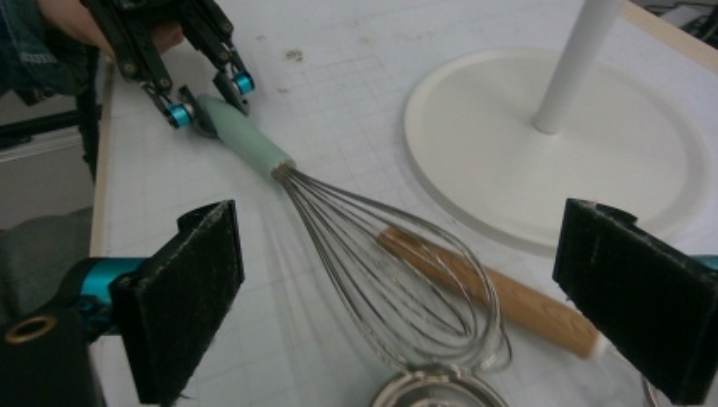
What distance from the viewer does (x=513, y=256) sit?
0.216 meters

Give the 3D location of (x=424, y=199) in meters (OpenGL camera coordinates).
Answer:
(0.044, 0.003, -0.245)

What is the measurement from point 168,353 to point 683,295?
90mm

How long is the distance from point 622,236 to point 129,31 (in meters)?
0.292

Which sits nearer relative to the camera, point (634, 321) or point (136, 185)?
point (634, 321)

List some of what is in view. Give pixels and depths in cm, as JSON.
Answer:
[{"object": "wooden-handled utensil", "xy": [500, 294], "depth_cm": 18.3}]

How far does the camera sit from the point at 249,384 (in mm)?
181

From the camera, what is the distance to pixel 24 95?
1.346m

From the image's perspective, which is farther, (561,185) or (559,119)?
(559,119)

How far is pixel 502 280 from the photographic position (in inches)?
7.42

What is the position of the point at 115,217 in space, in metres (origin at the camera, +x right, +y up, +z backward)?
(-0.164, -0.010, -0.247)

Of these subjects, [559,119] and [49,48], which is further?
[49,48]

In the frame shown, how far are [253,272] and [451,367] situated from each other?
4.78 inches

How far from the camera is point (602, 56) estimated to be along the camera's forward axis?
1.095ft

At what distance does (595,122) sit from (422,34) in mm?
188

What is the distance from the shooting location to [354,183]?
0.841 ft

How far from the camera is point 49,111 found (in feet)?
4.346

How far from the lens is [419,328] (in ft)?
0.635
